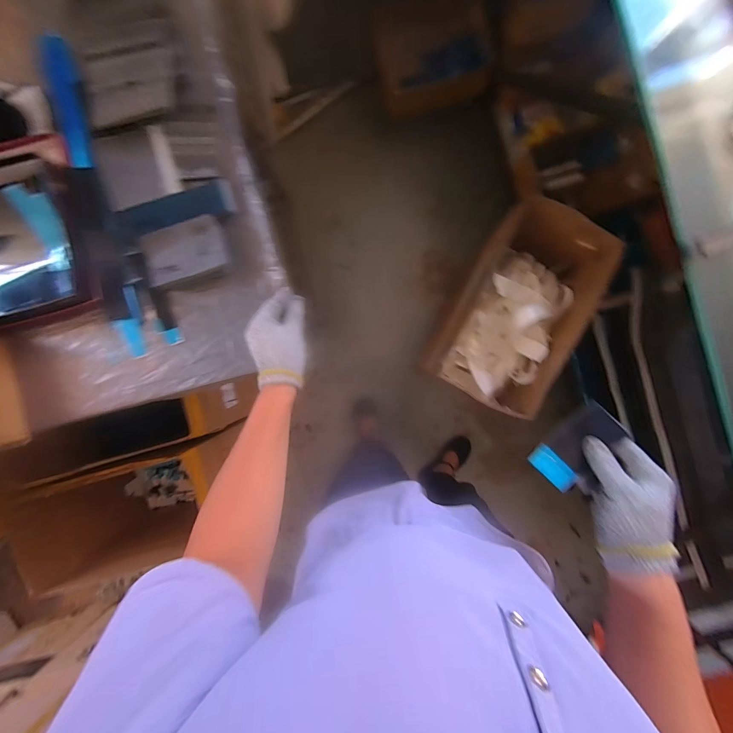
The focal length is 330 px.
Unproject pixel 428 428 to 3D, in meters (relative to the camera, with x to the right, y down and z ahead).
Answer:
(0.257, 0.257, 1.369)

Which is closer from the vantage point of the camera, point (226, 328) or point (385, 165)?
point (226, 328)

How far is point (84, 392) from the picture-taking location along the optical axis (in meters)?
0.573

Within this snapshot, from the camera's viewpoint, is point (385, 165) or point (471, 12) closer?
point (471, 12)

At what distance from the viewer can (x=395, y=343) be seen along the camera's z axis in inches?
53.87

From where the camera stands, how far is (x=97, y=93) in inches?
21.94

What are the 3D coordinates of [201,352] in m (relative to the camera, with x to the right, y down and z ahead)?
(-0.287, -0.025, 0.570)

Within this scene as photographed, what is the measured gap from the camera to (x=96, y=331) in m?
0.576

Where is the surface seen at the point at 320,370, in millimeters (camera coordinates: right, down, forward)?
(-189, 15, 1354)

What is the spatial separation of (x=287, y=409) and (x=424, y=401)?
102.6 centimetres

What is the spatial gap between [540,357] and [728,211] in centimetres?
44.1

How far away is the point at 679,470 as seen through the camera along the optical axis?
4.050 feet

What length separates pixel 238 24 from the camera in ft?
2.578

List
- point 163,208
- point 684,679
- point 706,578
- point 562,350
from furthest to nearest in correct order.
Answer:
1. point 706,578
2. point 562,350
3. point 163,208
4. point 684,679

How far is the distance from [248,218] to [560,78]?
126.8 cm

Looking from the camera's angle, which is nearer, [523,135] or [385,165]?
[523,135]

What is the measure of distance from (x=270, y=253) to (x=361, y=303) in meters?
0.783

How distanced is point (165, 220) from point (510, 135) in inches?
49.03

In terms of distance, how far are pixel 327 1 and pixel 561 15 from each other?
74.3 centimetres

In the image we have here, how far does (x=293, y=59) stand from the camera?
115.0cm

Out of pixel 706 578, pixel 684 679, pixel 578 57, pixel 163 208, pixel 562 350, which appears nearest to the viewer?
pixel 684 679

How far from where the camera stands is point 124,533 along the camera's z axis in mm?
1116

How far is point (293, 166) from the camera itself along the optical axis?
1260mm
